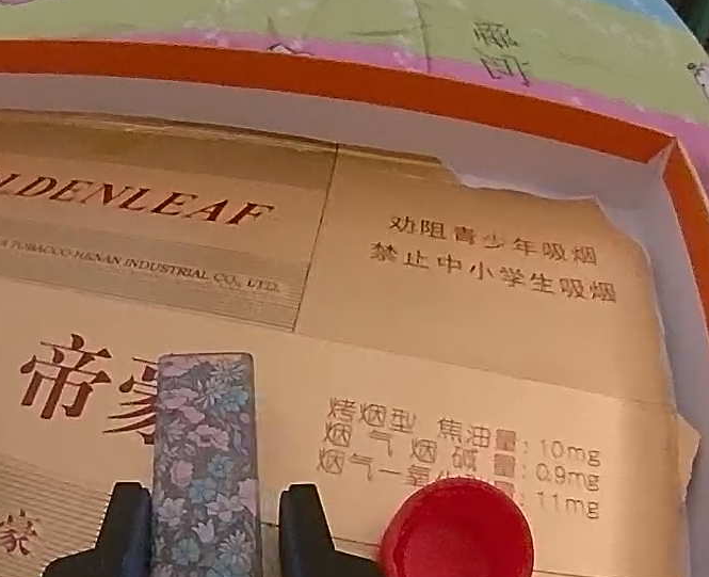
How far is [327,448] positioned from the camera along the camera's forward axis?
5.53 inches

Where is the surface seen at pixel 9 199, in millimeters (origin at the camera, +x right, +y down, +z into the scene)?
(-107, -29, 184)

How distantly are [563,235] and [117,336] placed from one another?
0.136 meters

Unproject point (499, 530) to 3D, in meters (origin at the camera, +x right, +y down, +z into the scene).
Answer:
(0.030, 0.047, 0.123)

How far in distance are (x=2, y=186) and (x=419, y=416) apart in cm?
14.8

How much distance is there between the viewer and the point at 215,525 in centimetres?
10.8

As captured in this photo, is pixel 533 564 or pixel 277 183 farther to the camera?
pixel 277 183

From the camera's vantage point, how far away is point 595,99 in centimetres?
27.5

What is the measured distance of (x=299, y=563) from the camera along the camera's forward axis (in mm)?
95

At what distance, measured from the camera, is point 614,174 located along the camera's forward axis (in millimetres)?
208

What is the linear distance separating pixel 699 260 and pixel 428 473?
0.102 metres

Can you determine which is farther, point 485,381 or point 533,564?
point 485,381

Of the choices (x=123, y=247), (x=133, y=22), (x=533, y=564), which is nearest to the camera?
(x=533, y=564)

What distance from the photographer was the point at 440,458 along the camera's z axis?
143 millimetres

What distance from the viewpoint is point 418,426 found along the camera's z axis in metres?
0.148

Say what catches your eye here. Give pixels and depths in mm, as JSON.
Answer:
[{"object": "gold GOLDENLEAF cardboard sheet", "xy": [447, 286], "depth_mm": 180}]

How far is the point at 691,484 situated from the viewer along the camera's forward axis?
14.7 cm

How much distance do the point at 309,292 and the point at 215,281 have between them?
0.025 metres
